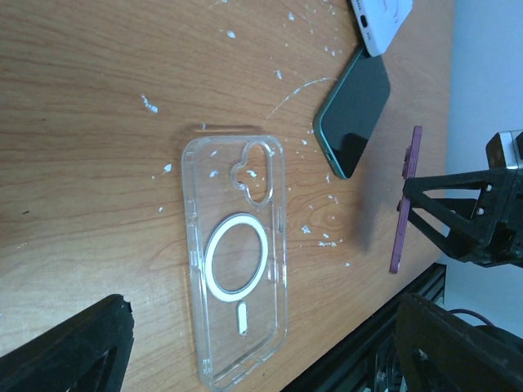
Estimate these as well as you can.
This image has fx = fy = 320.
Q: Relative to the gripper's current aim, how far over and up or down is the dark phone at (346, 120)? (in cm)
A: right: 7.4, up: 1.4
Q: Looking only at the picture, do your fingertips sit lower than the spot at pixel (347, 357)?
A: no
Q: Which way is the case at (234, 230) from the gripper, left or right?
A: left
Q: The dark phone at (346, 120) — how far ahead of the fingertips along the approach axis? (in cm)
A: 21.9
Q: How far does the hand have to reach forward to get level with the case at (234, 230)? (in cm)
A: 10.2
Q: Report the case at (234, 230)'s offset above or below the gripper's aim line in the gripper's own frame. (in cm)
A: down: 3.2
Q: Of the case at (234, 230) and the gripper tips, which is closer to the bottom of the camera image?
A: the gripper tips
